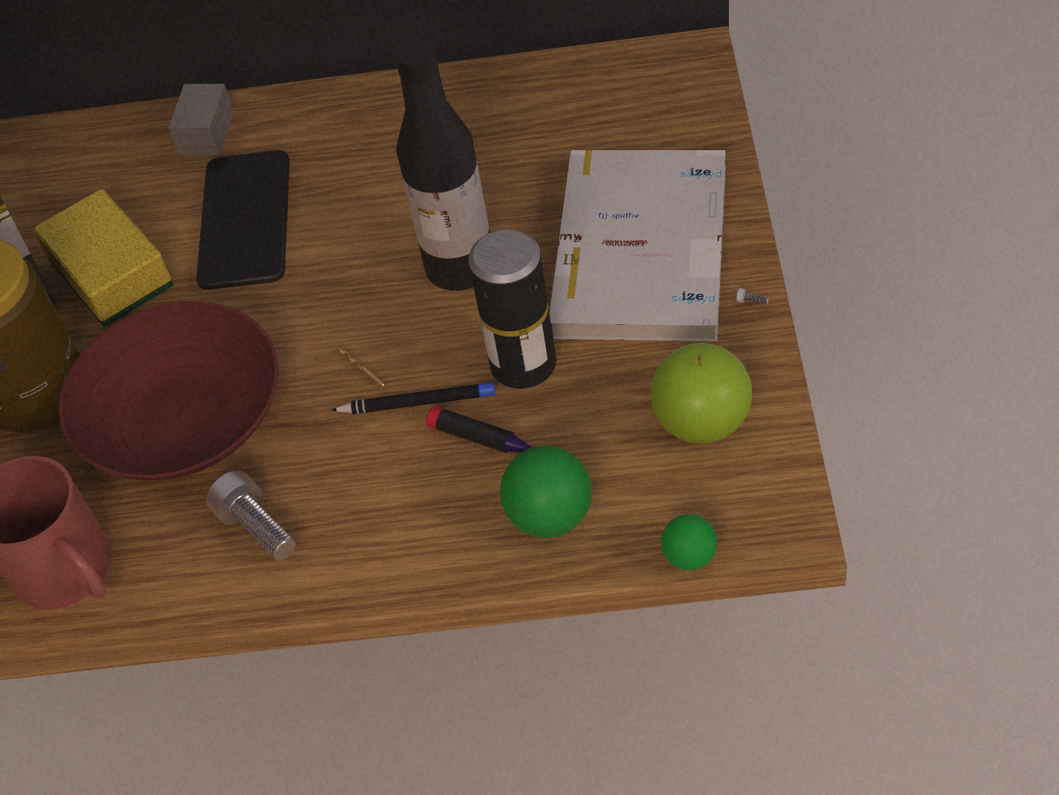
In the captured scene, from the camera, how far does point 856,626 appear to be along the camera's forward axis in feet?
6.324

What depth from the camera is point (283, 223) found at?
1.382 m

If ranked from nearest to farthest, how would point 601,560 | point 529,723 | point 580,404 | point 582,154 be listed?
point 601,560, point 580,404, point 582,154, point 529,723

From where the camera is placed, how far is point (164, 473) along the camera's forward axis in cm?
122.1

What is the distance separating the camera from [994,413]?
2.094m

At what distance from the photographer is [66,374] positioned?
126.0 centimetres

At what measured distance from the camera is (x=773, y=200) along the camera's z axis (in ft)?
7.775

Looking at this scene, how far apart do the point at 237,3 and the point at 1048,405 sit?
46.73 inches

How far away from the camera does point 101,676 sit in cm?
199.9

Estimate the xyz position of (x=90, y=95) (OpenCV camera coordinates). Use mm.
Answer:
(-440, -302, 1593)

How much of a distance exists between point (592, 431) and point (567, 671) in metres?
0.776

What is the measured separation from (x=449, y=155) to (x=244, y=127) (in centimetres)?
34.0

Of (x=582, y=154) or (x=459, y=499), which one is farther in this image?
(x=582, y=154)

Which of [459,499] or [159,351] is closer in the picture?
[459,499]

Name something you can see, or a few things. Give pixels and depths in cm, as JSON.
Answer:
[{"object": "bowl", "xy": [168, 390], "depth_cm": 128.5}, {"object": "bolt", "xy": [244, 509], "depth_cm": 117.6}]

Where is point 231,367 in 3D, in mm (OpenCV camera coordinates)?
(-241, -24, 1285)

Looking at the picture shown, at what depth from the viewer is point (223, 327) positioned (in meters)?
1.286

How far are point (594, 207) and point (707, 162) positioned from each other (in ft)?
0.348
